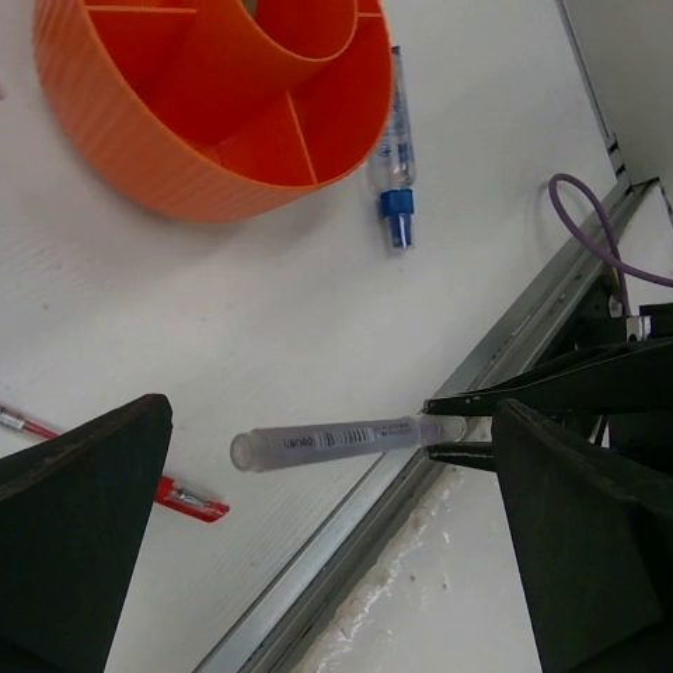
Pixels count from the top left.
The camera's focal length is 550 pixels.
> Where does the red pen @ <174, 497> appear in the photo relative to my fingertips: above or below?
The red pen @ <174, 497> appears below the fingertips in the photo.
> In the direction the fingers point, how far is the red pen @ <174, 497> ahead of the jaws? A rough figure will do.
3 centimeters more.
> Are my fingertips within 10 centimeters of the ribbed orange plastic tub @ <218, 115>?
No
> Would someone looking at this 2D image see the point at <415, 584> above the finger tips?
No.
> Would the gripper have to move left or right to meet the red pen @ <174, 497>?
It's left for the red pen @ <174, 497>.
